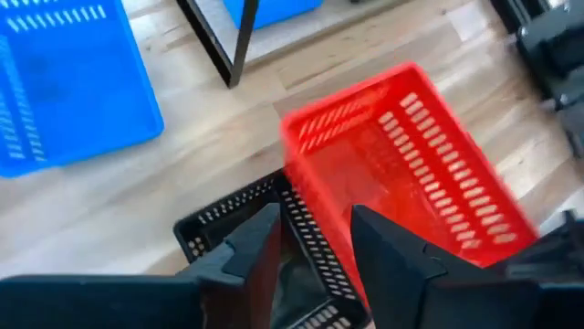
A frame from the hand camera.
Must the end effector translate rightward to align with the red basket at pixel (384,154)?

Yes.

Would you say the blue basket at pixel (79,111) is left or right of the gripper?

Left.

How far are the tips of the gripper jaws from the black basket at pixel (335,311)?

21.4 centimetres.

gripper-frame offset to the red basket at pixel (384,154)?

9.1 centimetres to the right, 4.5 centimetres down, 22.2 centimetres forward.

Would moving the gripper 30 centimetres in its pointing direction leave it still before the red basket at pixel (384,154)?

No.

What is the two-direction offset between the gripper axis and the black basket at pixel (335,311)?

2.9 centimetres to the right, 17.2 centimetres down.

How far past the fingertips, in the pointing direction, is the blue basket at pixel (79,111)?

17.6 centimetres.

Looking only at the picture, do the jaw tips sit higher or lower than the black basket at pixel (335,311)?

Higher.

